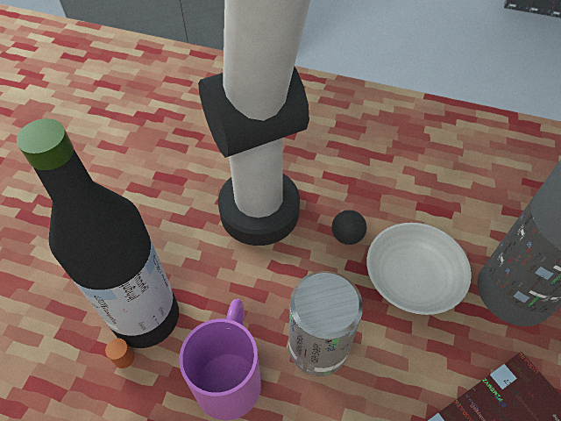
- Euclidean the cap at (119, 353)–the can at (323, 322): 222 millimetres.
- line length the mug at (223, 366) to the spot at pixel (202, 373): 22 millimetres.
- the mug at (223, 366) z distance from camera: 535 millimetres.
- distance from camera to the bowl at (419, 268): 600 millimetres.
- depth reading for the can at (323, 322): 438 millimetres.
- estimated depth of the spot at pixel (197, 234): 631 millimetres.
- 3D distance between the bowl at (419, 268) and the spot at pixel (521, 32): 2106 millimetres.
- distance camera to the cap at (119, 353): 515 millimetres.
